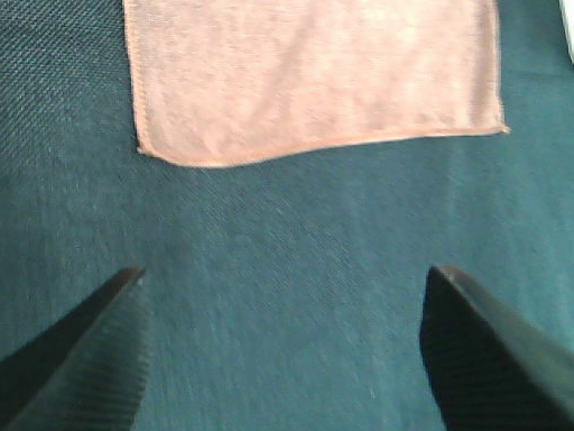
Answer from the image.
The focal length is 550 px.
Gripper needs to face the towel at pixel (306,28). What's the shift across and up/down? Answer in a sentence.
The in-plane displacement between the gripper axis and the towel at pixel (306,28) amounts to 1.6 cm to the right and 2.8 cm up.
Ignoring left-right and up-down, how far ahead of the fingers along the gripper's axis is the towel at pixel (306,28)? Answer in a sentence.
Ignoring sideways offset, the towel at pixel (306,28) is ahead of the fingertips along the approach axis by 24.9 cm.
